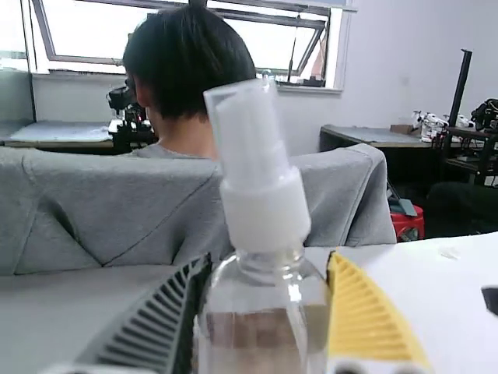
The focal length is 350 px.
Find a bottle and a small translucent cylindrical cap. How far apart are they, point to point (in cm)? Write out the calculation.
Bottle: pixel (265, 313), depth ≈ 9.8 cm
Small translucent cylindrical cap: pixel (241, 108), depth ≈ 8.6 cm
Gap across the image ≈ 5.5 cm
Depth gap = 9.8 - 8.6 = 1.2 cm
Straight-line distance = sqrt(gap across the image^2 + depth gap^2) = sqrt(5.5^2 + 1.2^2) = 5.6 cm
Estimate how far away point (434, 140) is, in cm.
196.6
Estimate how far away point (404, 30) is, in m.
2.343
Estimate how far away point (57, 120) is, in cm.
194.6
